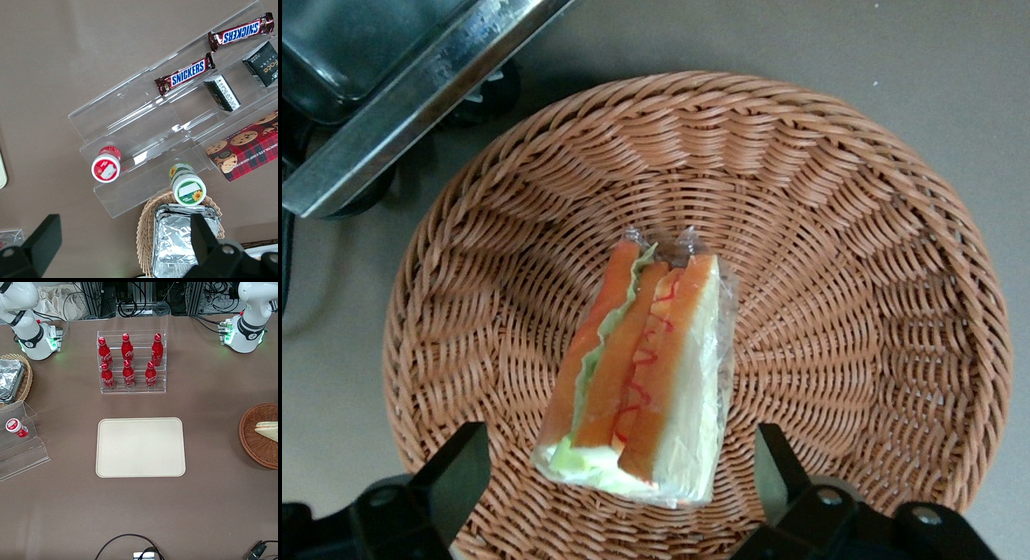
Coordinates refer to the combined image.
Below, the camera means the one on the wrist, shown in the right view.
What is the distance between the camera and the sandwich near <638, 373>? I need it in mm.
157
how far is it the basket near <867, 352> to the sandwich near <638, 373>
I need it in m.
0.152
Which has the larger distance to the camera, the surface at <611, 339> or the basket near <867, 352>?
basket near <867, 352>
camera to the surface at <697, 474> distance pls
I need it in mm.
170
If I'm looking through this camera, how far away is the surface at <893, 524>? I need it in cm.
9.9
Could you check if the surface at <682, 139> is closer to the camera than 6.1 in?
no
